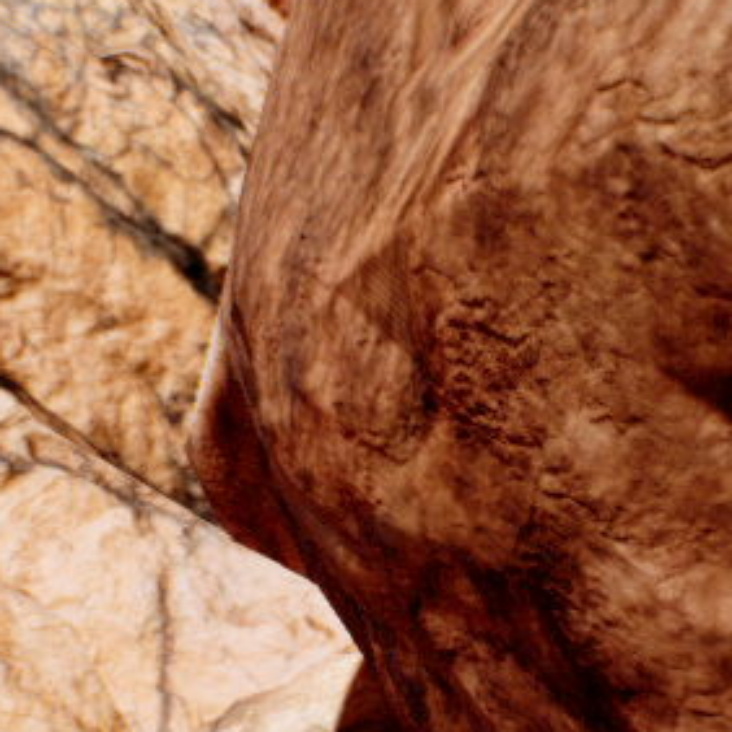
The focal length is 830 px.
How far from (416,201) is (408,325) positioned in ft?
1.44

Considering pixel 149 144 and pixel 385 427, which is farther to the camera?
pixel 149 144

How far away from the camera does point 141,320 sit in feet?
83.1

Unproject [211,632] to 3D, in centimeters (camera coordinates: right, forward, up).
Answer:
(-332, 1847, -591)

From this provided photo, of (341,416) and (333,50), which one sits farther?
(333,50)

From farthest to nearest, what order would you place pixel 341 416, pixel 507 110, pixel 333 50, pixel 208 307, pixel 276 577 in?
pixel 208 307, pixel 276 577, pixel 333 50, pixel 341 416, pixel 507 110

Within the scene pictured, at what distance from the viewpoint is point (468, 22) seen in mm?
3403

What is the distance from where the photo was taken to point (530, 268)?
8.19 feet

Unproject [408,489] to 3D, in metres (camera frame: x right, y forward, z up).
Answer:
(0.18, 3.30, -0.50)

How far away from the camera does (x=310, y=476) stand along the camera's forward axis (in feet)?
13.5

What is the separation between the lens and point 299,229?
4.11 m

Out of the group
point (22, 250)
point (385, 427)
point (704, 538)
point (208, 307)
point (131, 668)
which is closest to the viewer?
point (704, 538)

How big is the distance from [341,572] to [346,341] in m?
1.55

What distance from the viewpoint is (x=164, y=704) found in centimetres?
1750

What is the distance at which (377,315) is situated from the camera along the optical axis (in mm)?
3290

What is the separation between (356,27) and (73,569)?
17595 millimetres

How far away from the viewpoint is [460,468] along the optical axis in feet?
9.75

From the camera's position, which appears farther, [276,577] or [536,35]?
[276,577]

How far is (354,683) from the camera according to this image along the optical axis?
13.6 m

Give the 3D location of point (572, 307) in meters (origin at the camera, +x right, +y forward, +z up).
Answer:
(0.61, 2.43, 0.16)

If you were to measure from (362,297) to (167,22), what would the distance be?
109ft

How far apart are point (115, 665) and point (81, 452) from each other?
17.5 ft

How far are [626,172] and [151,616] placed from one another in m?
18.3
